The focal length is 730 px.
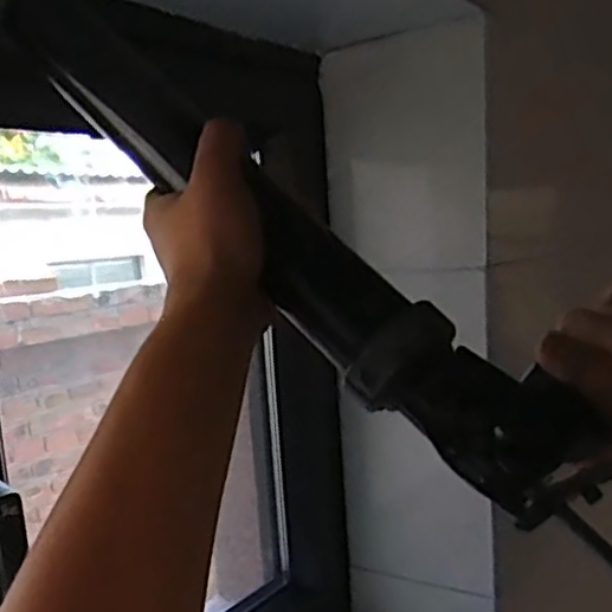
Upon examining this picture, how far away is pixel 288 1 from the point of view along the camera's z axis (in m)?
0.888

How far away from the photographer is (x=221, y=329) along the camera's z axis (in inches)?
14.89

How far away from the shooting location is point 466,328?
34.74 inches

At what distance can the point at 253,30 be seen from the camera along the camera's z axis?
0.902 metres

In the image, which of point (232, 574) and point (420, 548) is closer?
point (420, 548)

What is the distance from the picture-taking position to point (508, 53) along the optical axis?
0.919m

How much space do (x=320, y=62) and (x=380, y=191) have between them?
17.2 cm

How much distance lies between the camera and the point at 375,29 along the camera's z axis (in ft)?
2.890

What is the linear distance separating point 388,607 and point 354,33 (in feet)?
2.387

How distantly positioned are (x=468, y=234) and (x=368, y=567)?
1.499ft

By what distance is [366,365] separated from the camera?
38.3 cm

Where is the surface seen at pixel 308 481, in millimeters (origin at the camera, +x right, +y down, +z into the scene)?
(3, 231, 955)

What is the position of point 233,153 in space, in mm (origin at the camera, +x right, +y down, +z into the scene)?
(-40, -81, 404)

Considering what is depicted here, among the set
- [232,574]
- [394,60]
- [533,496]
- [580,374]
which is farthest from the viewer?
[232,574]

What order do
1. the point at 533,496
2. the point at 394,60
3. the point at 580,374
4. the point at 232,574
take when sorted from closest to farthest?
the point at 533,496
the point at 580,374
the point at 394,60
the point at 232,574

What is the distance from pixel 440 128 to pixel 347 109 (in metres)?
0.127

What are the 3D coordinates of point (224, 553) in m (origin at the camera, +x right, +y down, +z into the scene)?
(-0.129, 0.394, 1.130)

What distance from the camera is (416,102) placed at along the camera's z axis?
2.958 ft

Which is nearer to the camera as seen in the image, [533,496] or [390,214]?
[533,496]

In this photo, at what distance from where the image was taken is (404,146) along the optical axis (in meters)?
0.931

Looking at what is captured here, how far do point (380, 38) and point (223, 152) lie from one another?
550 mm
